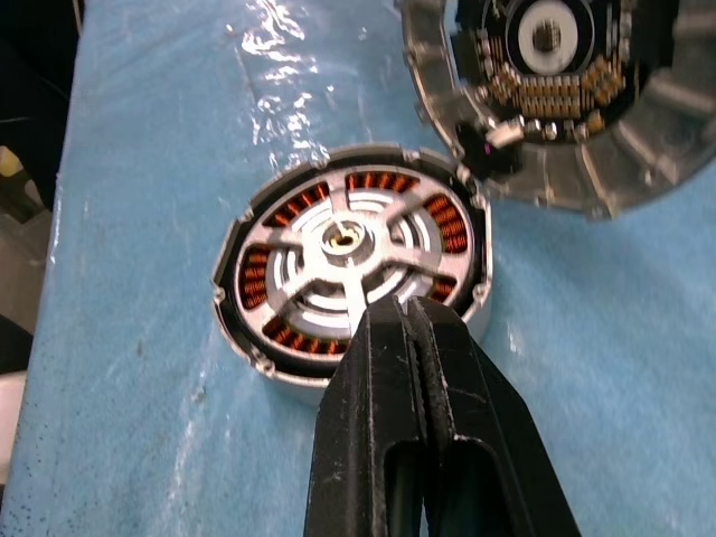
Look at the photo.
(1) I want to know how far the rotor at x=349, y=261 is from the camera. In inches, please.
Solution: 5.5 in
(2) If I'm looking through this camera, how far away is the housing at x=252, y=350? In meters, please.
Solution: 0.133 m
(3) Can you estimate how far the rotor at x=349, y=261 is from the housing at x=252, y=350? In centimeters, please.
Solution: 4.0 cm
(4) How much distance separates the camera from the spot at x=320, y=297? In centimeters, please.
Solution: 13.8 cm
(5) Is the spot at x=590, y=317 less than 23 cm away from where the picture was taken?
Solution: Yep
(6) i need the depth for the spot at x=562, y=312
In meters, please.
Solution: 0.147 m
